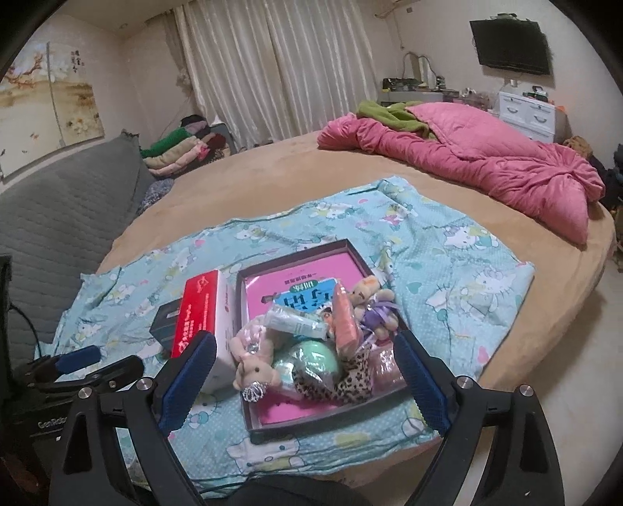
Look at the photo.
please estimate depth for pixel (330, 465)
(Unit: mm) Roughly 210 millimetres.
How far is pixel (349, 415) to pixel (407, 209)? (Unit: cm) Roughly 47.5 centimetres.
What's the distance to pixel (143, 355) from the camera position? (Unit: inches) Roughly 14.9 inches.
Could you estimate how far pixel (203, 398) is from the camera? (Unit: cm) Roughly 29.9 centimetres.
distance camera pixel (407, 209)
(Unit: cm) Roughly 54.1 centimetres.
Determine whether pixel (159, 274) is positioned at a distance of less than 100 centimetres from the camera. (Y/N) Y.
